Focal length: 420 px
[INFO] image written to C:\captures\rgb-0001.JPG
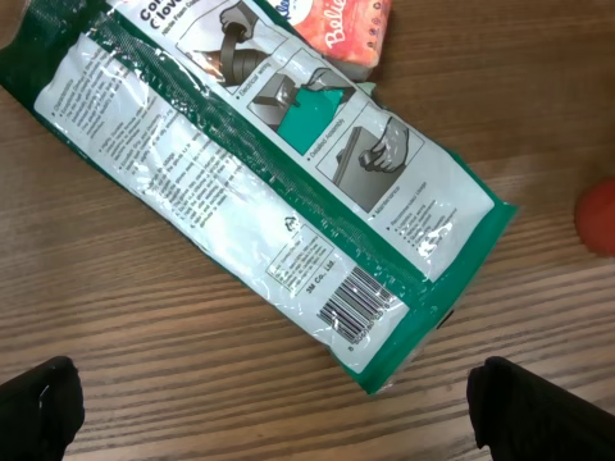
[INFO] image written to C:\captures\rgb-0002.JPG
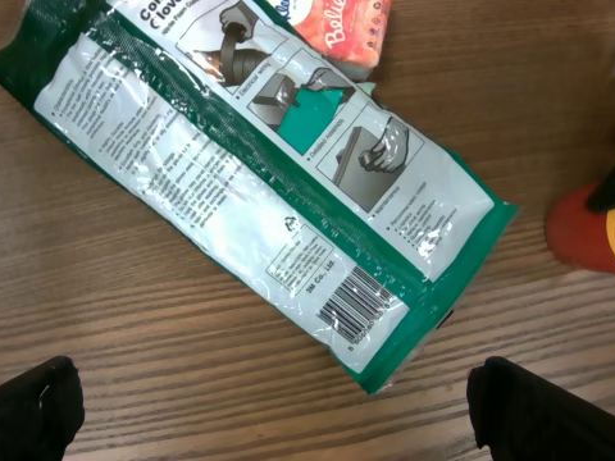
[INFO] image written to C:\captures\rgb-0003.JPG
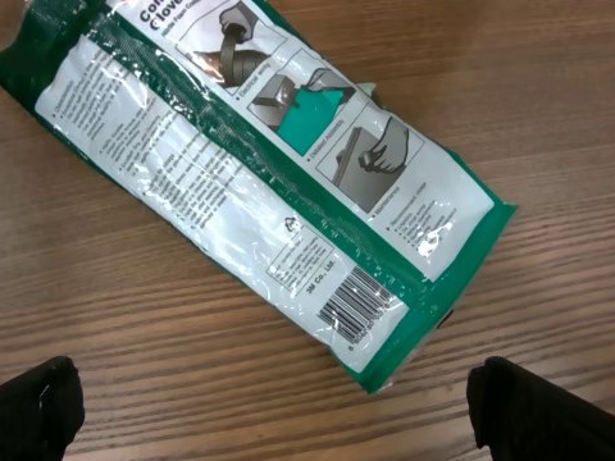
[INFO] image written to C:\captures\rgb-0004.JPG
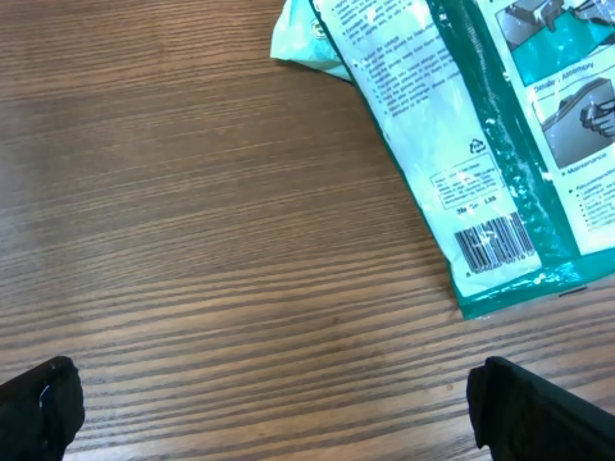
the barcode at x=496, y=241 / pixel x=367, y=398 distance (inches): 5
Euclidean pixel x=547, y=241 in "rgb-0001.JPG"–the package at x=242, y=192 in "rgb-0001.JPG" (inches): 9
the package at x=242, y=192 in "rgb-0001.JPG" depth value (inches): 9
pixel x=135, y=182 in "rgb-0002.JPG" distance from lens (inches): 9
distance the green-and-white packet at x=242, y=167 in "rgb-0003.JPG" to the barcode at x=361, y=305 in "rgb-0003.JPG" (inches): 4
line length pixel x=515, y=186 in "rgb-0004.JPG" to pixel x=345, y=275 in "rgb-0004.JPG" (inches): 4
